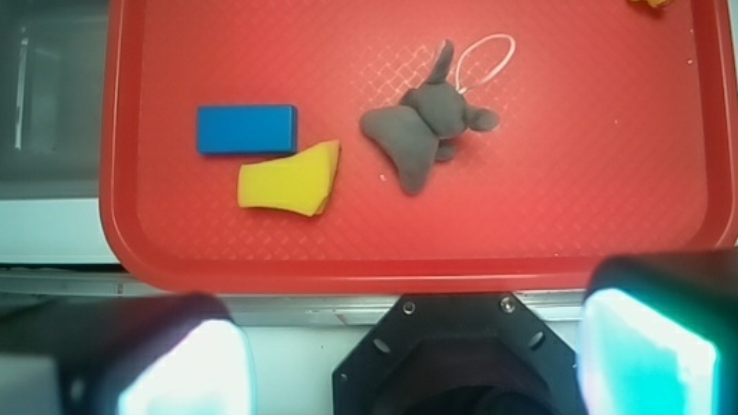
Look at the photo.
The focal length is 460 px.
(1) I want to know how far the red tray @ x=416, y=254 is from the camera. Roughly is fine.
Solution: Around 28 centimeters.
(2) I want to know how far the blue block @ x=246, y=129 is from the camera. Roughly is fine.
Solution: Around 28 centimeters.
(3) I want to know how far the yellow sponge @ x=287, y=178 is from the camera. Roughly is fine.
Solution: Around 26 centimeters.
